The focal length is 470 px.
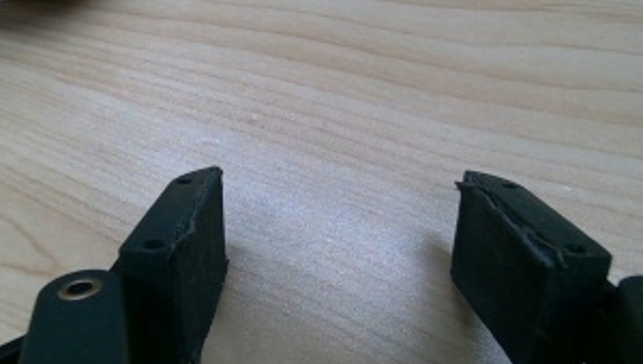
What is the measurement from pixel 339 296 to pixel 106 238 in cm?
5.6

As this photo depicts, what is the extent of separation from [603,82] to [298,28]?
0.091 m

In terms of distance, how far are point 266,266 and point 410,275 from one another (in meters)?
0.033

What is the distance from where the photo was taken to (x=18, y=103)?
0.412 feet

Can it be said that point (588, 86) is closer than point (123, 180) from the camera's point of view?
No

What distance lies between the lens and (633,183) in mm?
121

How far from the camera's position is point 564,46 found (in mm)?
145

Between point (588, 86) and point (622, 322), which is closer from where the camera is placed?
point (622, 322)

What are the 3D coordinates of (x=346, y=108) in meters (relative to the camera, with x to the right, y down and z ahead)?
(0.007, -0.020, 0.130)

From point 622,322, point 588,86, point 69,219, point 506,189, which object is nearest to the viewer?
point 622,322

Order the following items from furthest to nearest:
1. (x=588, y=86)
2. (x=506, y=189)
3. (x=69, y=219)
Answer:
(x=588, y=86) → (x=69, y=219) → (x=506, y=189)

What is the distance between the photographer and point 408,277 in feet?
0.347

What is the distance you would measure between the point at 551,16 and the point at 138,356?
0.506 feet

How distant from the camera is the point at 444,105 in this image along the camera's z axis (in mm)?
131

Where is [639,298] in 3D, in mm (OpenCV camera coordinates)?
(44, 16, 65)

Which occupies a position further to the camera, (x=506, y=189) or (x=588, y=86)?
(x=588, y=86)

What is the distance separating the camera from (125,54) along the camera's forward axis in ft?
0.448

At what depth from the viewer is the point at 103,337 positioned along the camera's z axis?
0.048m

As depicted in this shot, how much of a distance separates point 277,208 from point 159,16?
79mm

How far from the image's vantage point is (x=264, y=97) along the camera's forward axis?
130 millimetres

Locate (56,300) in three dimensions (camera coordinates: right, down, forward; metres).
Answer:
(-0.031, 0.014, 0.052)

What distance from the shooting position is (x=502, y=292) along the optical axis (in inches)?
3.11
